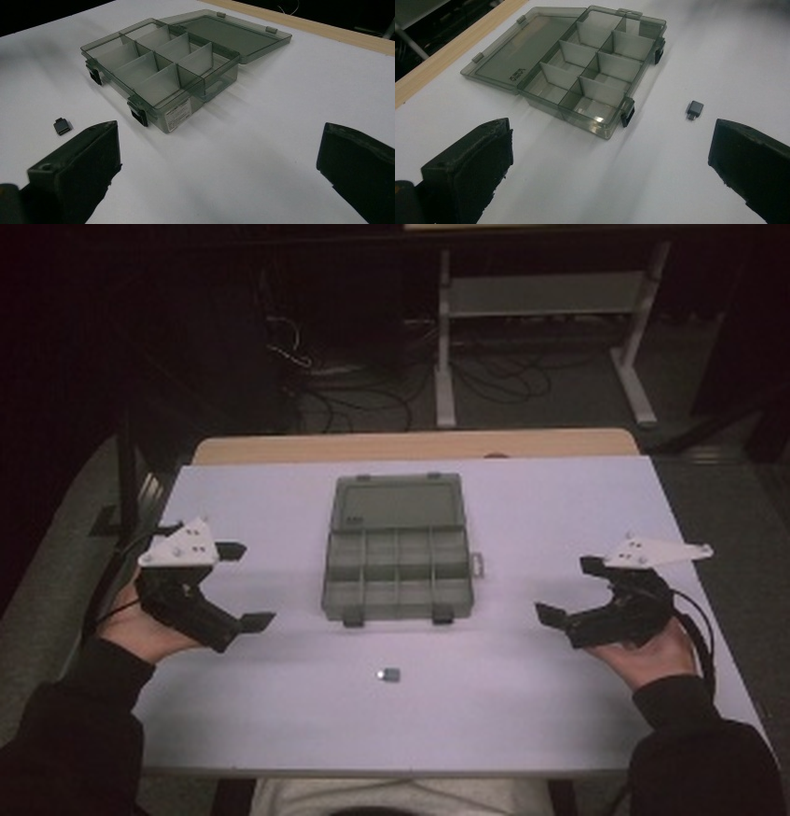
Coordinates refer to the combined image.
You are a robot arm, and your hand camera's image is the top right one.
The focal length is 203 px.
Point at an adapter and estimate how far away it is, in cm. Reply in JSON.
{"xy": [696, 109], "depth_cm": 25.1}
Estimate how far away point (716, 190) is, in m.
0.207
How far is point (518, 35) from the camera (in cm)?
37.5
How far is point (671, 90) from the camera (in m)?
0.280
